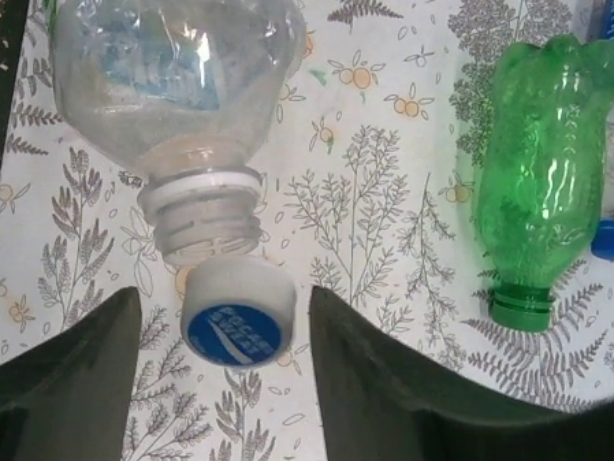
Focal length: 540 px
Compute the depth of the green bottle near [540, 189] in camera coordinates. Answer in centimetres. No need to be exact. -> 28 cm.
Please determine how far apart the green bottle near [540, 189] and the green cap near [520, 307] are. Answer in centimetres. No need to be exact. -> 7 cm.
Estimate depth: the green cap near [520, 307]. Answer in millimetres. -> 302 mm.
